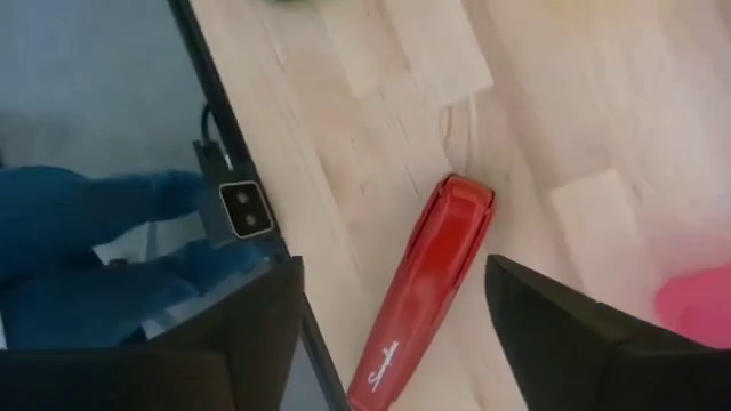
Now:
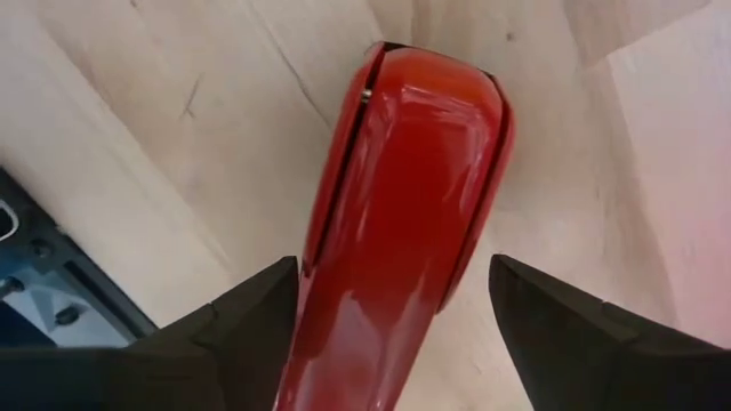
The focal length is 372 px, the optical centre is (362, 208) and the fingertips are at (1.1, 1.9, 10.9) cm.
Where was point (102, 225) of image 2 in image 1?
[301, 236]
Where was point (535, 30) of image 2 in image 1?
[518, 176]
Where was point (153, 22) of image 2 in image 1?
[358, 151]
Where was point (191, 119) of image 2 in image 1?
[361, 193]
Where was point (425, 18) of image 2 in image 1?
[470, 164]
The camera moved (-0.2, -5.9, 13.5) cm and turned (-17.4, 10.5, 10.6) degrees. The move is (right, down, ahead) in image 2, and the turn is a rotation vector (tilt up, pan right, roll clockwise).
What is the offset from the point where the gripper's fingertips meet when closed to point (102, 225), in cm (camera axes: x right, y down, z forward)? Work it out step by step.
Same point in image 1: (301, 236)
Lens distortion: small
Corrected for the turn = (301, 236) rotated by (17.4, -10.5, -10.6) degrees = (222, 139)
Disparity in x = 222 - 102 = 120 px
Pixels from centre = 222 - 362 = -140 px
Depth = (focal length * move right - pixels from centre * move ahead) / disparity = (372 * (-0.2) - (-140) * 13.5) / 120 = (-74.4 - (-1890)) / 120 = 1815.6 / 120 = 15.1 cm
Right of the camera ≈ -10.7 cm
Down from the camera ≈ 0.7 cm
Offset = (right, down, depth) - fingertips = (-10.7, 0.7, 15.1) - (1.1, 1.9, 10.9) = (-11.8, -1.2, 4.2) cm
Would the fingertips close on that exact spot? no
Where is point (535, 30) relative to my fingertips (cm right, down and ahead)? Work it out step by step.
Same point in image 1: (518, 176)
Lens distortion: small
Corrected for the turn = (518, 176) rotated by (17.4, -10.5, -10.6) degrees = (433, 37)
Disparity in x = 433 - 535 = -102 px
Pixels from centre = 433 - 362 = 71 px
Depth = (focal length * move right - pixels from centre * move ahead) / disparity = (372 * (-0.2) - 71 * 13.5) / (-102) = (-74.4 - 958.5) / (-102) = -1032.9 / (-102) = 10.1 cm
Right of the camera = (x - centre x) * depth / focal length = (535 - 362) * 10.1 / 372 = 4.7 cm
Down from the camera = (y - centre y) * depth / focal length = (30 - 208) * 10.1 / 372 = -4.8 cm
Offset = (right, down, depth) - fingertips = (4.7, -4.8, 10.1) - (1.1, 1.9, 10.9) = (3.6, -6.7, -0.8) cm
Would the fingertips close on that exact spot? no
